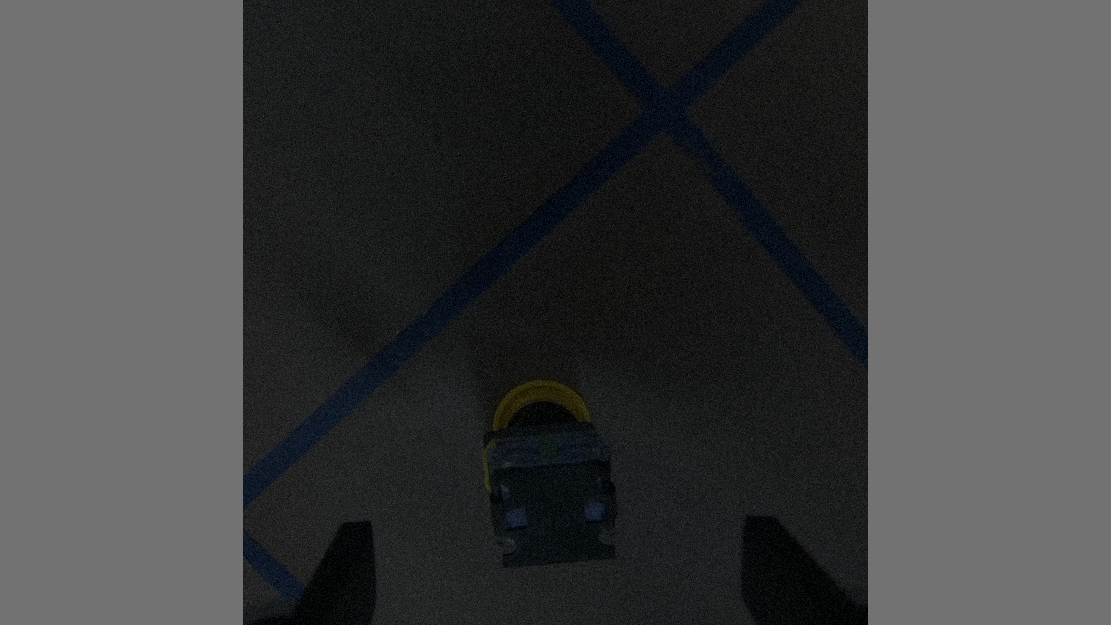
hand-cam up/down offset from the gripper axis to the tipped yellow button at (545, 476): 0.4 inches up
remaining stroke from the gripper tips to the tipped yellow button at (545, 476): 0.4 inches
